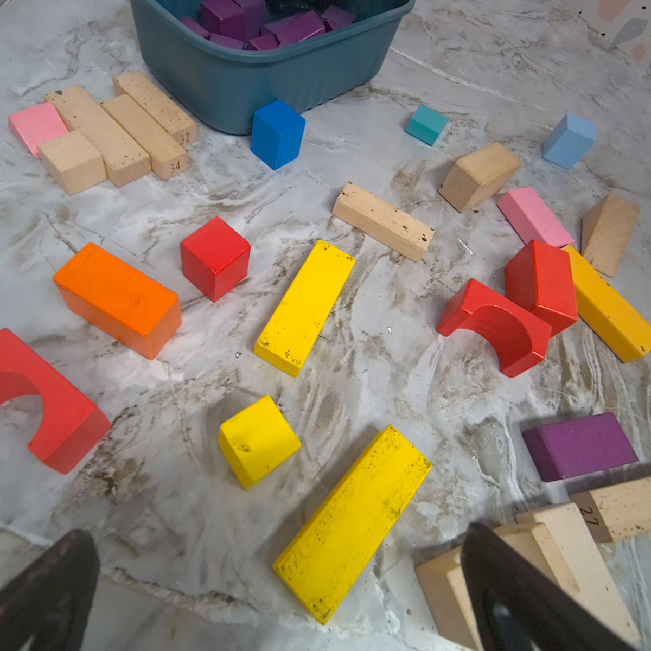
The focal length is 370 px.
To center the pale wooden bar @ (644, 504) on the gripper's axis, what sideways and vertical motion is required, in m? 0.202 m to the right, then 0.080 m down
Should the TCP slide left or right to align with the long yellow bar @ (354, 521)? Right
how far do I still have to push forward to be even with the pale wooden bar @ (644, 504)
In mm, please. Roughly 78 mm
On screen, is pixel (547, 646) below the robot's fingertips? Yes
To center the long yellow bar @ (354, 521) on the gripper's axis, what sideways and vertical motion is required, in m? 0.034 m to the right, then 0.059 m down
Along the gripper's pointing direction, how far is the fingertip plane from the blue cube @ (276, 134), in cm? Roughly 23.3 cm
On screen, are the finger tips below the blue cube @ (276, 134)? Yes
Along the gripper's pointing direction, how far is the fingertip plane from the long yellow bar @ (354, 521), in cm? Roughly 5.2 cm
